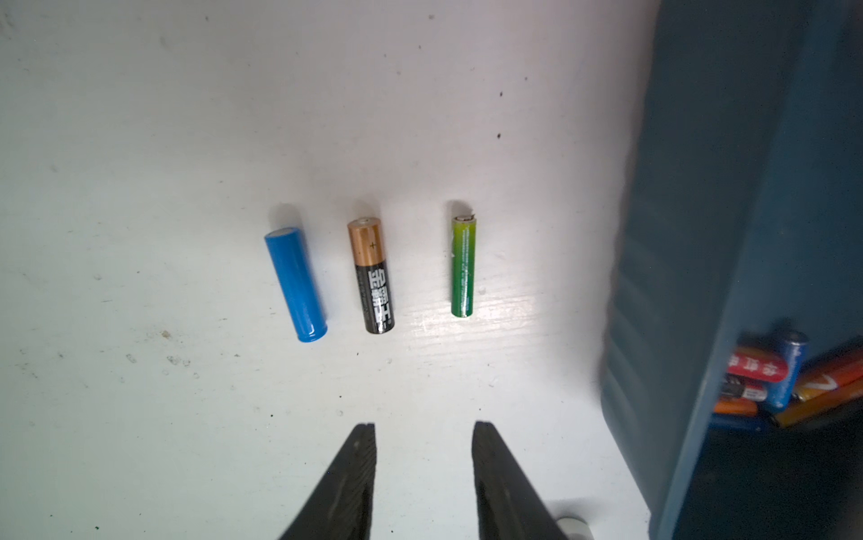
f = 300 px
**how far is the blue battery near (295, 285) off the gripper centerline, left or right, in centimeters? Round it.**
left: 6 cm

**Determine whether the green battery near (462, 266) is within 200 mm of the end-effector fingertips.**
yes

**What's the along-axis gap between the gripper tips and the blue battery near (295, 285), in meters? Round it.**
~0.05 m

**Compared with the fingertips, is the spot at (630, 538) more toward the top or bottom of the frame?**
bottom

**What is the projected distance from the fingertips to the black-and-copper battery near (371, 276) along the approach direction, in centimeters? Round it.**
~5 cm

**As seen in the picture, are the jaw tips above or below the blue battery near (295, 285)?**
below

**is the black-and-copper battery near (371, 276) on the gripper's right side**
no

